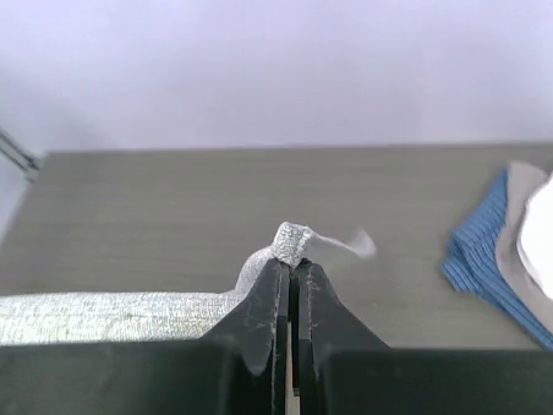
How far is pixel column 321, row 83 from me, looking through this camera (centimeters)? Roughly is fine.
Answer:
~66 cm
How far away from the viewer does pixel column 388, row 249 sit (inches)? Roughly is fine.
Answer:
~26 in
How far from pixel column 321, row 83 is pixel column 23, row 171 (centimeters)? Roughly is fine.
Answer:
~67 cm
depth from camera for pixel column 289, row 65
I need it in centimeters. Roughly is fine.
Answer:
~65 cm
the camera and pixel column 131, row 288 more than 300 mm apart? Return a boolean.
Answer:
true
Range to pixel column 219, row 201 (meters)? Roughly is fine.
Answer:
~0.78 m
